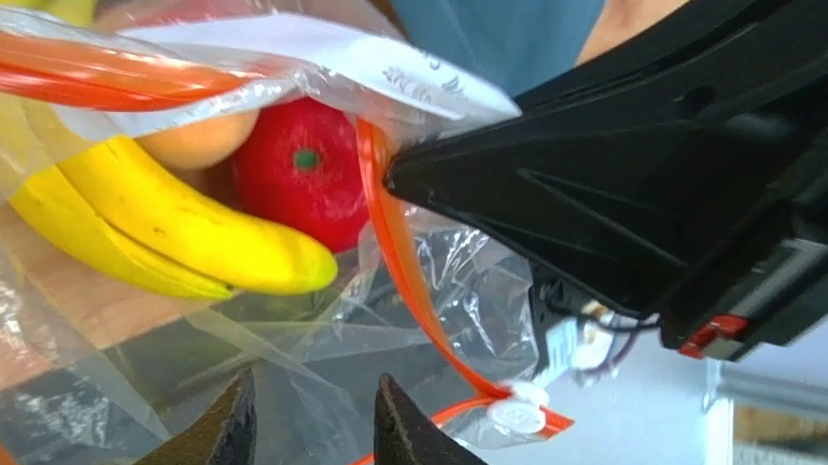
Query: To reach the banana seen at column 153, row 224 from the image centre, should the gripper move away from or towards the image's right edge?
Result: away from
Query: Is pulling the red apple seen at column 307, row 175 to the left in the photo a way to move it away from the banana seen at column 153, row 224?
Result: no
